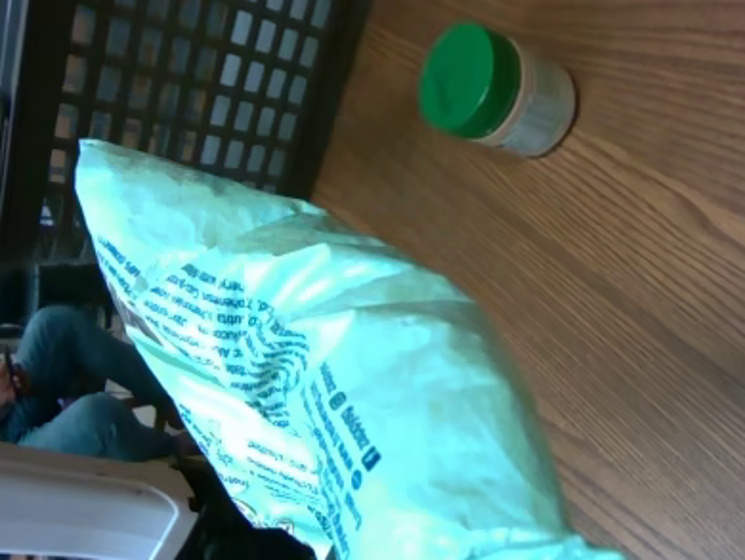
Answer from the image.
Question: How long is the jar at (499, 96) in actual size, in inches?
Answer: 4 inches.

Question: Does the jar at (499, 96) have a width larger than 1.5 inches?
Answer: Yes

